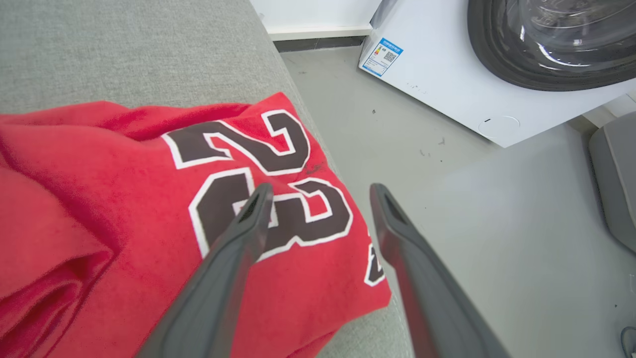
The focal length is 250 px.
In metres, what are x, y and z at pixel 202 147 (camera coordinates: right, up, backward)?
(-0.052, 0.013, -0.111)

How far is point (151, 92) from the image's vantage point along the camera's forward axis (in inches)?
5.88

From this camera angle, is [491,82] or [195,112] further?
[491,82]

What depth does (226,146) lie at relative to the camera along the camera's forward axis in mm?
119

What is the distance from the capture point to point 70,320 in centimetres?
7.4

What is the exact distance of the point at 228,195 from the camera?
4.21 inches

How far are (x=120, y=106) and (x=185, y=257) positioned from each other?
0.088 m

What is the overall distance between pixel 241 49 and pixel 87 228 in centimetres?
17.2

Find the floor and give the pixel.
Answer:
(496, 223)

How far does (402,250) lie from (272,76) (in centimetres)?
17.9

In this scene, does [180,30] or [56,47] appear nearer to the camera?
[56,47]

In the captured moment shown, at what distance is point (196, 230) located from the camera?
9.5 centimetres

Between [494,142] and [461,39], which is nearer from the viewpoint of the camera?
[461,39]

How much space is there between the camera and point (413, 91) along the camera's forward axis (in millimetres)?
756

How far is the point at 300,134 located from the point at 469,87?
2.527ft

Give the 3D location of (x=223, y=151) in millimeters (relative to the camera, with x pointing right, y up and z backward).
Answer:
(-44, 12, -116)

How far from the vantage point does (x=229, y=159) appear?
0.373 feet

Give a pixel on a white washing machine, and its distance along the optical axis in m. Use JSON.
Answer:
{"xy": [446, 84], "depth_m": 0.735}

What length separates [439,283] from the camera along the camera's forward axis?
6.2cm
